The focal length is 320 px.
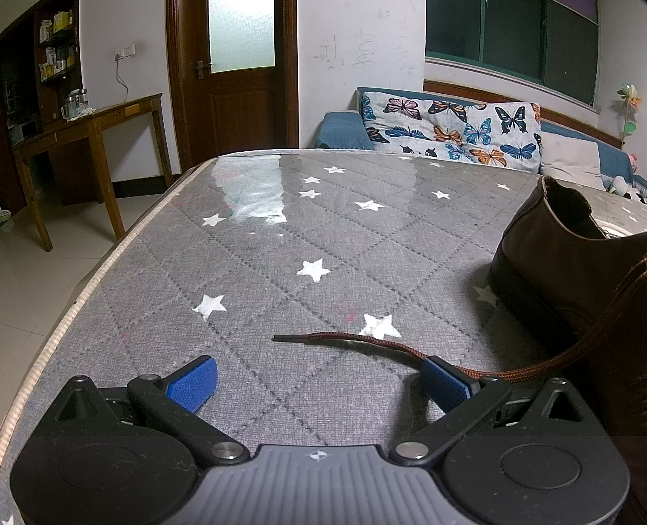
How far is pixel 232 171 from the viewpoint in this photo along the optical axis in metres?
0.417

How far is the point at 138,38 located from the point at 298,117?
134.3 centimetres

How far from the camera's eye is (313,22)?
1518 millimetres

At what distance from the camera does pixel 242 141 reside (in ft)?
7.169

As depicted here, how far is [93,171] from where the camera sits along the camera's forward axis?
6.471 feet

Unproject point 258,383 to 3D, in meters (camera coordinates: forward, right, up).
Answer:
(0.147, -0.033, -0.060)

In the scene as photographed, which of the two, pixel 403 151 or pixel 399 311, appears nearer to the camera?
pixel 399 311

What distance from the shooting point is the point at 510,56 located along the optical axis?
201.3 cm

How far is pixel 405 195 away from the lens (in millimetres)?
345

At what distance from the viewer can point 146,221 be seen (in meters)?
0.298

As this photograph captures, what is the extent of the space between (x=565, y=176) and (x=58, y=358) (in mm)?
2278

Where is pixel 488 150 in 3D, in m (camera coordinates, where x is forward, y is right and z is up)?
(1.590, 0.960, 0.667)

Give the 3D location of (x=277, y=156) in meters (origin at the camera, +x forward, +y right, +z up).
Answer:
(0.476, -0.072, 0.168)

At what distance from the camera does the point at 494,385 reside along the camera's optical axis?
0.272 feet

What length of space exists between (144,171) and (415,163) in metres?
2.245

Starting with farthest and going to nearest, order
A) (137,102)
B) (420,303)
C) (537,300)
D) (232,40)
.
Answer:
(232,40), (137,102), (420,303), (537,300)

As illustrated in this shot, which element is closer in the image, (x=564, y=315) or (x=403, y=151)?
(x=564, y=315)

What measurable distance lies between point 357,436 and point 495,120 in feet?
6.498

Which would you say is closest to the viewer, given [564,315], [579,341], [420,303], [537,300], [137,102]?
[579,341]

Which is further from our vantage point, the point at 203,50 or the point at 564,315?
the point at 203,50

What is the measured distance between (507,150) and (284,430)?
6.496 feet

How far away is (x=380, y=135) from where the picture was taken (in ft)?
5.201

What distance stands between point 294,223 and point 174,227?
11.8 cm
